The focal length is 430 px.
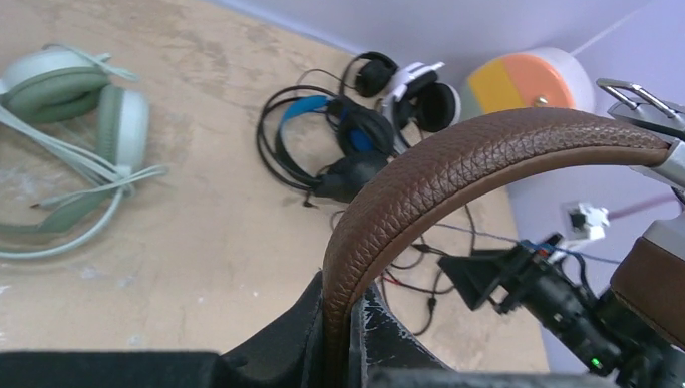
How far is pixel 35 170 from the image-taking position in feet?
1.641

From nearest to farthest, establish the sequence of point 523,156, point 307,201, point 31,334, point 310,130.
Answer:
point 523,156
point 31,334
point 307,201
point 310,130

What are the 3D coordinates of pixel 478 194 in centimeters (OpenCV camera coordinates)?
(3.2, 0.0, 9.9)

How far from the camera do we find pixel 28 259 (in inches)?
18.35

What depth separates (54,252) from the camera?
1.483 feet

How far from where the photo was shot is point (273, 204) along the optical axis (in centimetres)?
64.6

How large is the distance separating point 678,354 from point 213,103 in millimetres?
648

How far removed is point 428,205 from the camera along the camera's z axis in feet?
0.321

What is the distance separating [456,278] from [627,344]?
185mm

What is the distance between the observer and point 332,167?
26.01 inches

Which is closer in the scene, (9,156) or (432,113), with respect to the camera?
(9,156)

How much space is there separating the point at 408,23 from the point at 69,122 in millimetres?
589

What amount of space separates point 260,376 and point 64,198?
527 mm

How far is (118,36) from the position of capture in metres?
0.612

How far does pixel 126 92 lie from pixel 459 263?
0.422 metres

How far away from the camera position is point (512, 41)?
2.940 ft

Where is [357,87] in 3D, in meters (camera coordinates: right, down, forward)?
(0.030, -0.200, 0.818)

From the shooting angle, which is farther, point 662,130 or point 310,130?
point 310,130

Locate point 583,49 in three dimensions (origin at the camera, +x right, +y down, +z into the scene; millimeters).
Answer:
(538, -323, 929)

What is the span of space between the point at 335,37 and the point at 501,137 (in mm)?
796

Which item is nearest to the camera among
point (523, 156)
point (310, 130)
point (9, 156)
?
point (523, 156)

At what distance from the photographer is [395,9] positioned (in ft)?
2.598

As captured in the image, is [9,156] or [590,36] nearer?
[9,156]
